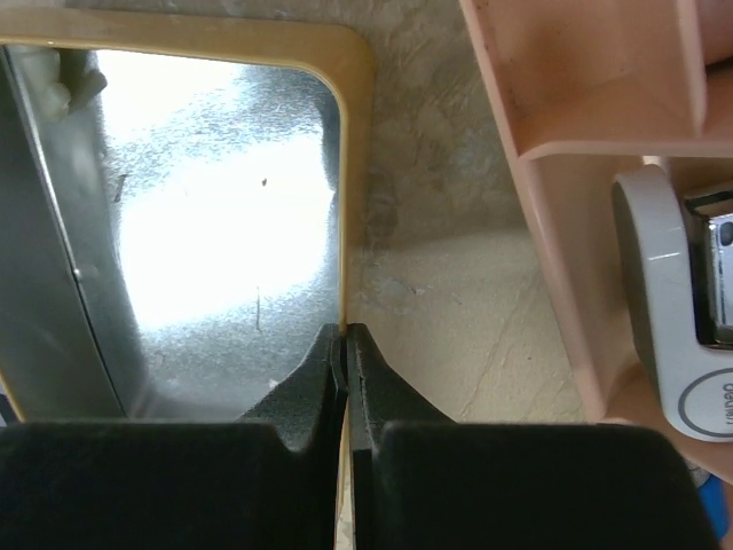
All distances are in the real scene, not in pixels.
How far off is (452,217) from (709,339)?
7.8 centimetres

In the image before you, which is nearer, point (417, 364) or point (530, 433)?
point (530, 433)

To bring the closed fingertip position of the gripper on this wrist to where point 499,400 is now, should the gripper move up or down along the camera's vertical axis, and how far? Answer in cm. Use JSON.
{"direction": "down", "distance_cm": 3.2}

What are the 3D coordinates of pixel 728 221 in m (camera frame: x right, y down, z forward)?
(0.070, -0.010, 0.098)

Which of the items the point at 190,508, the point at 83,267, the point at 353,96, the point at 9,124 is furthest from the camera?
the point at 83,267

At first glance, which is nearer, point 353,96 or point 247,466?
point 247,466

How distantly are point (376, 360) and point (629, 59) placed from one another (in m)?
0.089

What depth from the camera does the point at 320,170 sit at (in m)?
0.154

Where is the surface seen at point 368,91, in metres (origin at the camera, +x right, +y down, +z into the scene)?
(0.000, -0.049, 0.134)

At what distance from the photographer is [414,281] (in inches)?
6.98

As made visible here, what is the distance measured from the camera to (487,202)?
15.6cm

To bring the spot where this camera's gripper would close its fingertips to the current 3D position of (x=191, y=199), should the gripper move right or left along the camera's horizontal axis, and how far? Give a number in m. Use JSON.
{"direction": "left", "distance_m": 0.053}

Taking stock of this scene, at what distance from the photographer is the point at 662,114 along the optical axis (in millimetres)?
89

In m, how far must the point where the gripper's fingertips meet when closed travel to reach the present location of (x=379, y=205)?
0.045

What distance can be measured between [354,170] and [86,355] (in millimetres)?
141

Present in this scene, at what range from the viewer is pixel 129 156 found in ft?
0.533

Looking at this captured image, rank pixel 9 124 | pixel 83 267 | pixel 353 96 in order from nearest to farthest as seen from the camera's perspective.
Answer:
pixel 353 96 < pixel 9 124 < pixel 83 267

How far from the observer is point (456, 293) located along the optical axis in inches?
6.92

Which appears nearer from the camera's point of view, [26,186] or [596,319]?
[596,319]

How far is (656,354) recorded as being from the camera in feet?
0.358

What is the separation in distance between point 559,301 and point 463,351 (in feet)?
0.232

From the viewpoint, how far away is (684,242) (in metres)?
0.096

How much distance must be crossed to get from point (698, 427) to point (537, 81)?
9.0 centimetres

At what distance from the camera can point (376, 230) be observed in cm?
17.0

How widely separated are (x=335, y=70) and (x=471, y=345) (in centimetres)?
11.6

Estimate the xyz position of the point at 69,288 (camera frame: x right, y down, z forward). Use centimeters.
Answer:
(-11.0, 0.5, 17.9)

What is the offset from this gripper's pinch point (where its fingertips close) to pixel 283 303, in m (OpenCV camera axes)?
(-0.024, -0.007, 0.035)
